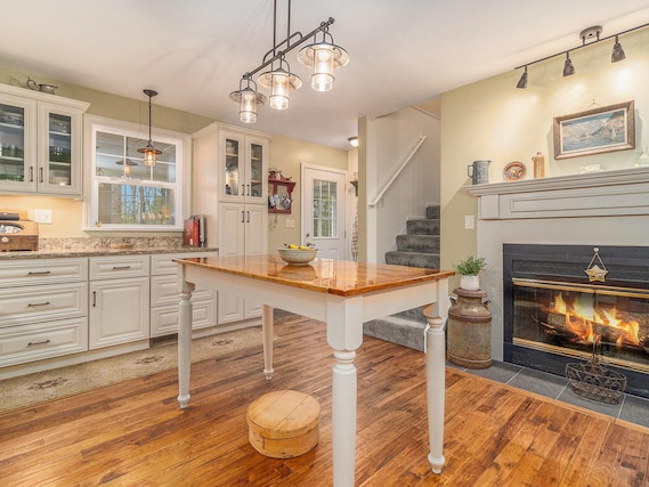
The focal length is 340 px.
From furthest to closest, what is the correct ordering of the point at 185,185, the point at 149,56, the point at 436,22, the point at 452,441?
the point at 185,185, the point at 149,56, the point at 436,22, the point at 452,441

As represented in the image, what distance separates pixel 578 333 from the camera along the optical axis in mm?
2666

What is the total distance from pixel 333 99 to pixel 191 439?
10.6 feet

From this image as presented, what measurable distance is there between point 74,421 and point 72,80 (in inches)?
114

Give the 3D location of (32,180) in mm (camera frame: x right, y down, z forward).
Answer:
(-2423, -521, 2787)

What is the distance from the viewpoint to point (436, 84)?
3.24 m

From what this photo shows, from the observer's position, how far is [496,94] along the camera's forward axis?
3.06m

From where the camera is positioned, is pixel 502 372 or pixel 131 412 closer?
pixel 131 412

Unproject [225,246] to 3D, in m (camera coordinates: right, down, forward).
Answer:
(-1.10, 0.04, 3.76)

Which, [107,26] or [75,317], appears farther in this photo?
[75,317]

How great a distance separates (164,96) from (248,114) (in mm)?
1939

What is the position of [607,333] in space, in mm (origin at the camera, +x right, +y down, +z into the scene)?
(2083, 664, 2543)

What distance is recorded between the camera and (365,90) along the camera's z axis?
11.0 ft

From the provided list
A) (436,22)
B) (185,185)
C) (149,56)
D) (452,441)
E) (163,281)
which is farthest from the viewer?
(185,185)

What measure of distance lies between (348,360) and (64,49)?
123 inches

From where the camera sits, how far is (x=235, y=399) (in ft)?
7.37

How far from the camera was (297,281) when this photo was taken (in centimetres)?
130

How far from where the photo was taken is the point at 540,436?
1.90 m

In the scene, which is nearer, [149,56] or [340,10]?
[340,10]

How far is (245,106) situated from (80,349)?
2442 millimetres

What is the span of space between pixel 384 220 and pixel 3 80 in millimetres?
3943

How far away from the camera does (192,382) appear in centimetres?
249

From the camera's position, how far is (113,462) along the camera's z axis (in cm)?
162
